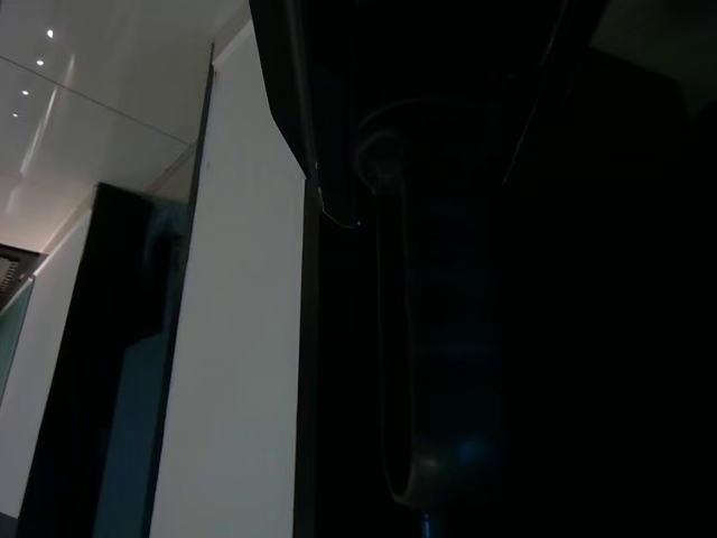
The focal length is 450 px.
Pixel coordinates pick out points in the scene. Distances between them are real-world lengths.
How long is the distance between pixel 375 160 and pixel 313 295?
44.8 centimetres

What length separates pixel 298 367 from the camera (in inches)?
19.58

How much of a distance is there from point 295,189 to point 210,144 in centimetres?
37.8

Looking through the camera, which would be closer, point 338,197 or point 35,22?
point 338,197

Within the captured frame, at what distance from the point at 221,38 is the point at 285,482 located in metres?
0.865

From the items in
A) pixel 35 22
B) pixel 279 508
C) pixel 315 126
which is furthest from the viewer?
pixel 35 22

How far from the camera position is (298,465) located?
45.8 cm

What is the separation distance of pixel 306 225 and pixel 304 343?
0.488 feet

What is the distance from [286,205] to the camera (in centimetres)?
60.5

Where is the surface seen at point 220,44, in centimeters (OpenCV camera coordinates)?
(-28.7, -48.5, 92.2)

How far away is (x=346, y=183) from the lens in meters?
0.073

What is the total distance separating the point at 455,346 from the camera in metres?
0.060

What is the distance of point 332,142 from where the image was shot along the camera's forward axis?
0.066 m

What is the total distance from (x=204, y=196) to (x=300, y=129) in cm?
83.4

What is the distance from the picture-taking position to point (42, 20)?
871 mm

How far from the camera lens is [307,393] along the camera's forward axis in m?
0.476

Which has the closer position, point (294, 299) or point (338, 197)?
point (338, 197)

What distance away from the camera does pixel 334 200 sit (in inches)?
3.04

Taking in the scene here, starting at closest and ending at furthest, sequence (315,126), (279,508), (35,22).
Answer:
1. (315,126)
2. (279,508)
3. (35,22)

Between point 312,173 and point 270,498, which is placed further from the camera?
point 270,498

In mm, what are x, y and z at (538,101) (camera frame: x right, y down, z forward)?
(26, -25, 62)

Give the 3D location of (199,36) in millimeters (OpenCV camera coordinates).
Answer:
(-326, -497, 914)
